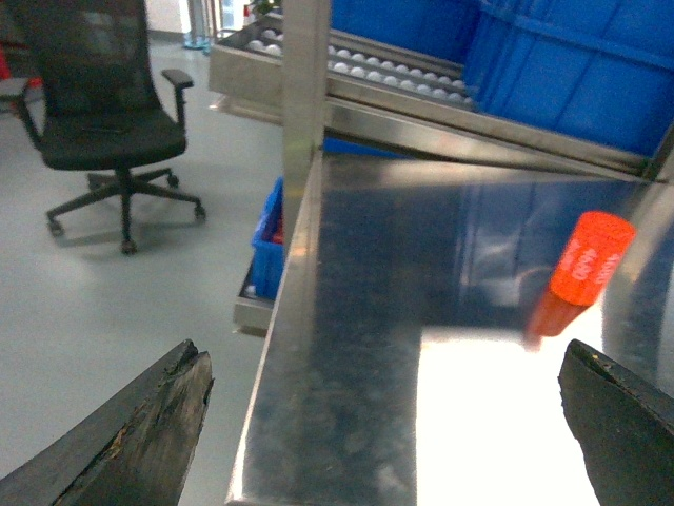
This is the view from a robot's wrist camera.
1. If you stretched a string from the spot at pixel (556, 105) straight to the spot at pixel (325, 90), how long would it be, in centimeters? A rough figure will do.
41 centimeters
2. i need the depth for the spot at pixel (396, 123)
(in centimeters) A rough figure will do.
68 centimeters
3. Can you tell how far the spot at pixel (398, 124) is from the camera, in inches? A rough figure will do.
27 inches
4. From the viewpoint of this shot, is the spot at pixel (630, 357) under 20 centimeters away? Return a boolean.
false
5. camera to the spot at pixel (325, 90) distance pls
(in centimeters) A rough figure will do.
65 centimeters
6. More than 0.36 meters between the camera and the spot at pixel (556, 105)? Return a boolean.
true
